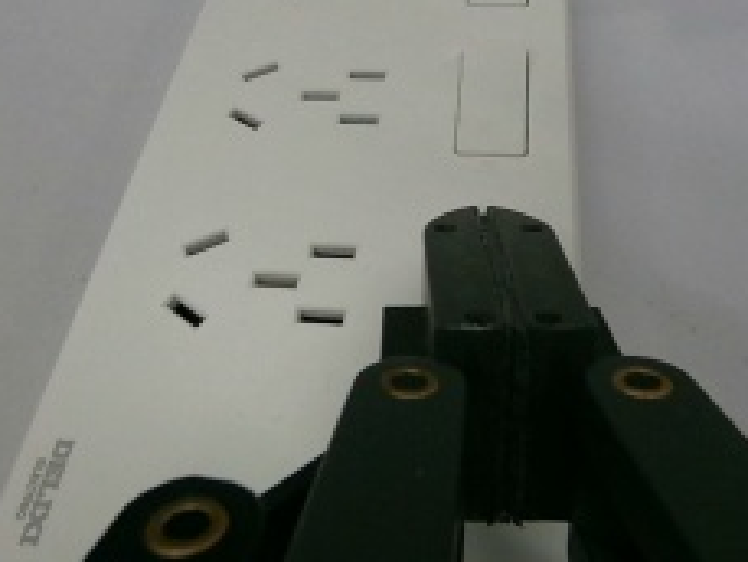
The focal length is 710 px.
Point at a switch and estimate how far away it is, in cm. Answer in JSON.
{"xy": [491, 119], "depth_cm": 13.9}
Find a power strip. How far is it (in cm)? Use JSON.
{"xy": [367, 109], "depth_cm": 14.2}
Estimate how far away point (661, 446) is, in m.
0.062
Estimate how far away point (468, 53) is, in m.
0.150
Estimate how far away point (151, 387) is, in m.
0.111
